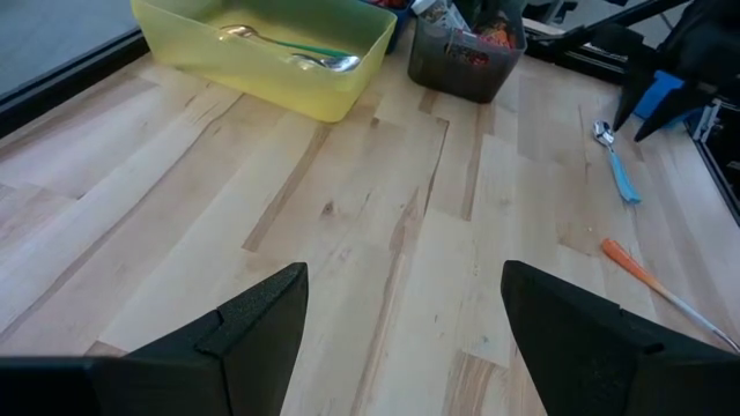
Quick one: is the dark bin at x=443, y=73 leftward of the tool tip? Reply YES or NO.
NO.
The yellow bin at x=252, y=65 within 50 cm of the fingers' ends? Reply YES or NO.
YES.
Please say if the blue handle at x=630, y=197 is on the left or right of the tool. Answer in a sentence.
To grasp the blue handle at x=630, y=197, the jaws have to slide right.
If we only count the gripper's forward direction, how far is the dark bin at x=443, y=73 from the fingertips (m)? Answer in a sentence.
The forward offset of the dark bin at x=443, y=73 from the gripper's fingertips along the gripper's pointing direction is 0.419 m.
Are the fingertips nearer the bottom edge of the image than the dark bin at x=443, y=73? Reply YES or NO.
YES.
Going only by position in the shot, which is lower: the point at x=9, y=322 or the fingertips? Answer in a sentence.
In the shot, the point at x=9, y=322 appears lower than the fingertips.
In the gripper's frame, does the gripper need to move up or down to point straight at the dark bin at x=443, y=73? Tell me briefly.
Go up.
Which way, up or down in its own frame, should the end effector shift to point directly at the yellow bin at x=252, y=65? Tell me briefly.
Move the gripper up.
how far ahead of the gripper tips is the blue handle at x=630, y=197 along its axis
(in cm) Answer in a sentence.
The approach-axis offset between the TCP and the blue handle at x=630, y=197 is 30.3 cm.
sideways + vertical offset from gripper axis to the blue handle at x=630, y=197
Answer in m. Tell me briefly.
Move 0.278 m right and 0.072 m down.
